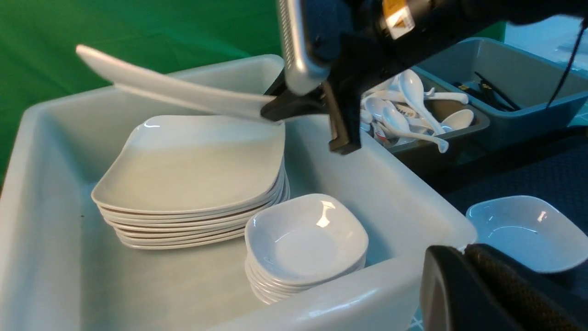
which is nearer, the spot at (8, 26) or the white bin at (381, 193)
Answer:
The white bin at (381, 193)
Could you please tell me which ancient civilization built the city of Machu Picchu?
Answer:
Machu Picchu was built by the Inca civilization.
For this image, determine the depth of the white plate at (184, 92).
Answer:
38.3 centimetres
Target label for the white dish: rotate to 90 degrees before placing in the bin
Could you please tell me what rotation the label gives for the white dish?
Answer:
The label gives a rotation of 90 degrees.
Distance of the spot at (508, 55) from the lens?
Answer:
84.3 centimetres
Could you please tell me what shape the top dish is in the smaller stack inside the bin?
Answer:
Square with rounded corners
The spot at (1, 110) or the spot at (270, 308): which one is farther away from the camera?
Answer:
The spot at (1, 110)
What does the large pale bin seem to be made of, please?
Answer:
Plastic
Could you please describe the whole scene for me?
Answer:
A large pale bin holds stacks of white dishes, and a dark gripper above it is holding another thin white piece. Behind it, a dark container is filled with white spoons, and another white dish sits off to the right. A green surface is visible in the background.
